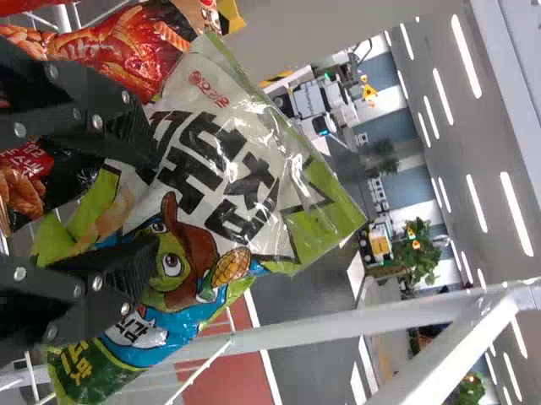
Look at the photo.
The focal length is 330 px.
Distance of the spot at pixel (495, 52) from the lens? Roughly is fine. 213mm.
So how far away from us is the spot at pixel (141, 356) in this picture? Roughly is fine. 206mm.
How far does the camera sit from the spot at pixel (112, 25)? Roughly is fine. 243mm.
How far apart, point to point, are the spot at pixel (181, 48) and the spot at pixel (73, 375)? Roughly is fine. 230mm.
